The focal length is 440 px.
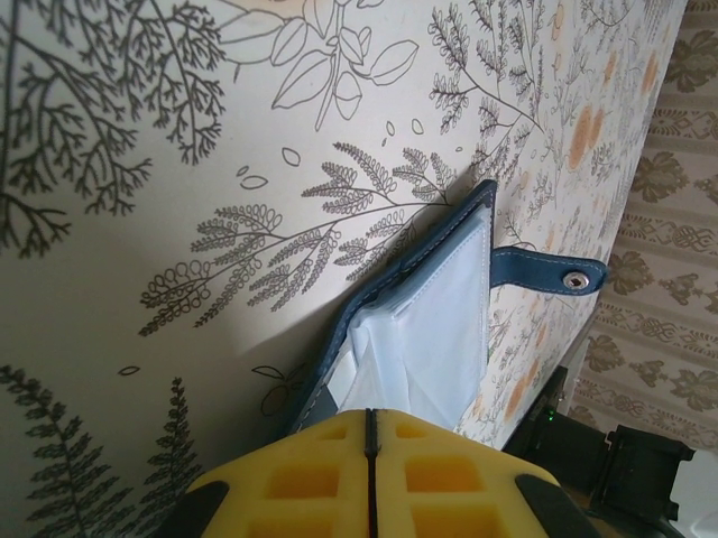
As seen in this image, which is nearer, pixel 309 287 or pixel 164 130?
pixel 164 130

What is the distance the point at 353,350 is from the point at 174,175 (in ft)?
0.21

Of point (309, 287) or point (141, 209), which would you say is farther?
point (309, 287)

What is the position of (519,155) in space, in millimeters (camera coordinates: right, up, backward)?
(70, 51, -195)

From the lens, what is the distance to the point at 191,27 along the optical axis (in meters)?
0.07

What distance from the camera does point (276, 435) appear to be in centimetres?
10.0

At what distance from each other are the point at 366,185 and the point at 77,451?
80 millimetres

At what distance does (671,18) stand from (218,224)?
53.2 centimetres

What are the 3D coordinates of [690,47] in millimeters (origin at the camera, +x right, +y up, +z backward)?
(399, 271, -528)

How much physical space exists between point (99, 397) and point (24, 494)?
0.02 metres

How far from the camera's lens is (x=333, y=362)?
0.11 meters

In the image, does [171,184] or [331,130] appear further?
[331,130]

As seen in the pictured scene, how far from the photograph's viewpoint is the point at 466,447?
0.235 ft

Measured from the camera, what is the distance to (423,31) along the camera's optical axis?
0.364ft

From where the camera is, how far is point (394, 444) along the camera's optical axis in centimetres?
7.4

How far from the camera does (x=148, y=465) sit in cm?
8.2

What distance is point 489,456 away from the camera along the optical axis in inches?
2.71

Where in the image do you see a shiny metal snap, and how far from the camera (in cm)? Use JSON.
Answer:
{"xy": [576, 280], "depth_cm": 17.1}

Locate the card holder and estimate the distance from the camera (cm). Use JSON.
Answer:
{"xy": [337, 353], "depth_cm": 10.9}
